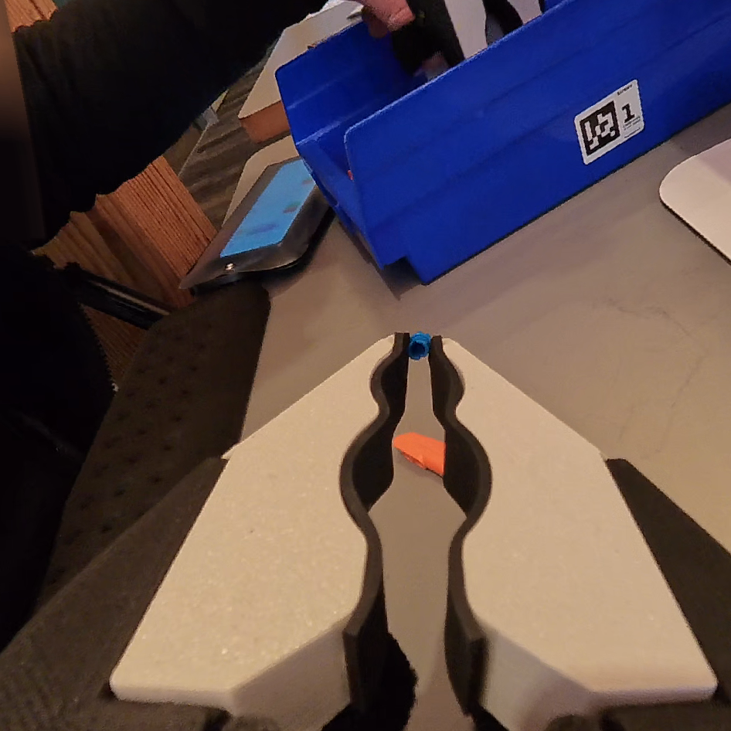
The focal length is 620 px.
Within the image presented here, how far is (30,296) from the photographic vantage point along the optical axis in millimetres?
399

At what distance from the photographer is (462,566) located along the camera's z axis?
0.250ft

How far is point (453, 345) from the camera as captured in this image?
126 millimetres

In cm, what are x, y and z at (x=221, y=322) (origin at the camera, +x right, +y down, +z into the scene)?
(-9.1, -2.6, 41.8)

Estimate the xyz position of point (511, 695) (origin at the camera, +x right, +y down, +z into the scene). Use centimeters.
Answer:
(1.7, 3.7, 6.7)

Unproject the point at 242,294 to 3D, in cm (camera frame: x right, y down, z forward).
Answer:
(-8.1, -4.7, 43.8)

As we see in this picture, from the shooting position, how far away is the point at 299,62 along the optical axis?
468mm

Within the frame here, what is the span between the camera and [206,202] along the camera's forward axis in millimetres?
3149

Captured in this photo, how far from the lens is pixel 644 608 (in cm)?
6.8

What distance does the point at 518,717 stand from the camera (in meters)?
0.067

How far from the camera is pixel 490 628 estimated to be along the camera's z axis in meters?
0.067

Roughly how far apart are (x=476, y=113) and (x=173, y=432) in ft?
0.750

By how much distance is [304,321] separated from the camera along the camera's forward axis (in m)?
0.410
